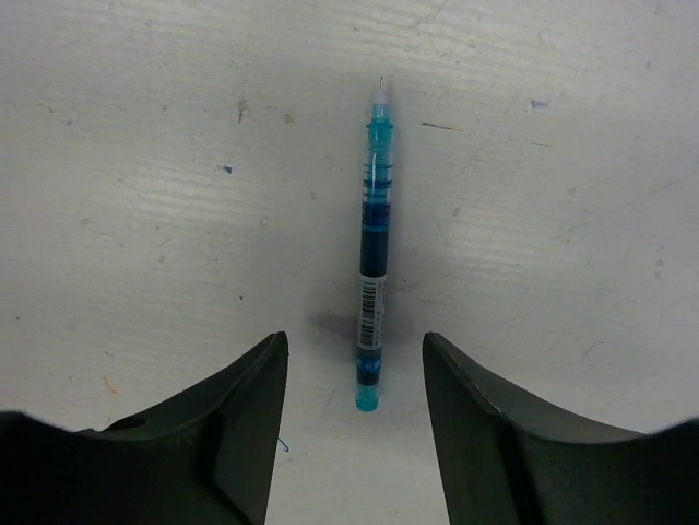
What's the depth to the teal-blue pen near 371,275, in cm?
approximately 14.9cm
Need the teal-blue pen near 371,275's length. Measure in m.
approximately 0.123m
